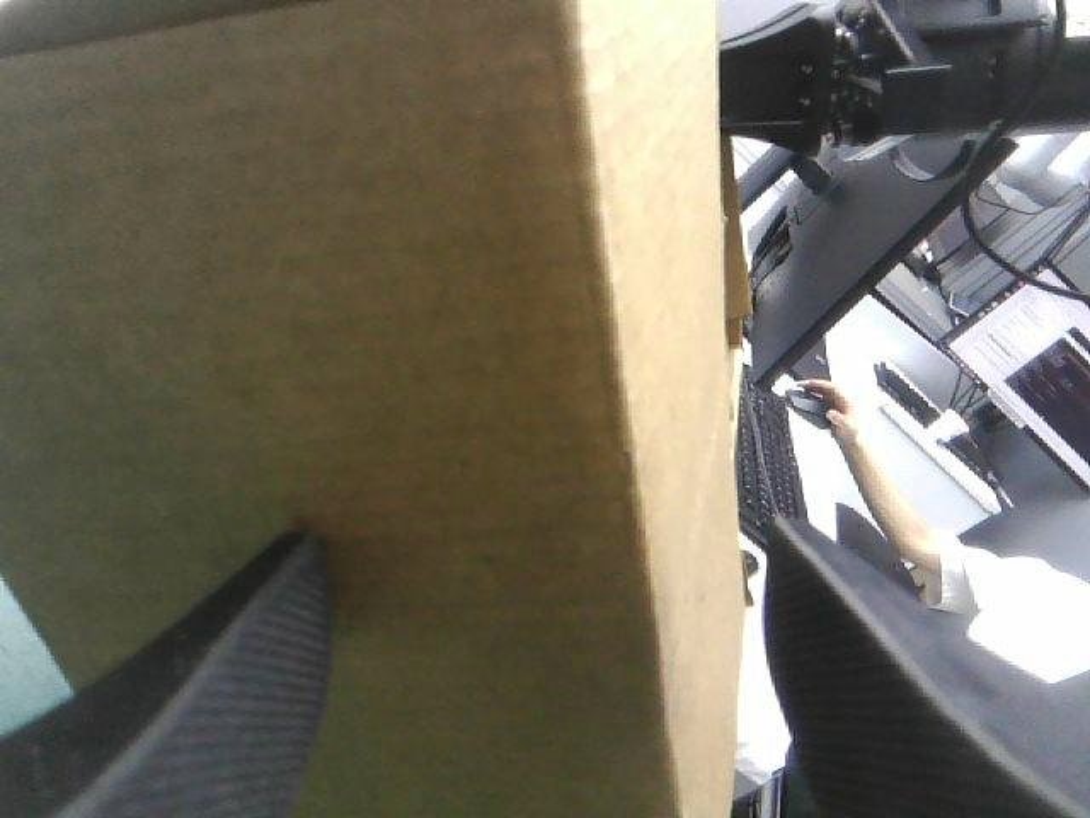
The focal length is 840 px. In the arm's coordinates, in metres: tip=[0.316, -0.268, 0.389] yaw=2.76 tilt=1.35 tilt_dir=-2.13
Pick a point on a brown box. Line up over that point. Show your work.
Brown box: at (365, 271)
Where the gripper would land: (549, 588)
Error right in the image ≈ -0.046 m
Error up in the image ≈ 0.009 m
Image right, in the arm's axes = (cos(yaw), sin(yaw)) = (cos(2.76), sin(2.76)) = (-0.928, 0.372)
Image up, in the arm's axes = (-sin(yaw), cos(yaw)) = (-0.372, -0.928)
Move = error right × image right + error up × image up = -0.046 × (-0.928, 0.372) + 0.009 × (-0.372, -0.928) = (0.039, -0.025) m
Target = tip + move = (0.316, -0.268) + (0.039, -0.025) = (0.355, -0.293) m
Length of the move = √(0.039² + (-0.025)²) = 0.046 m
Lined up to begin with (within 0.02 m)? 0.046 ≥ 0.02, so no
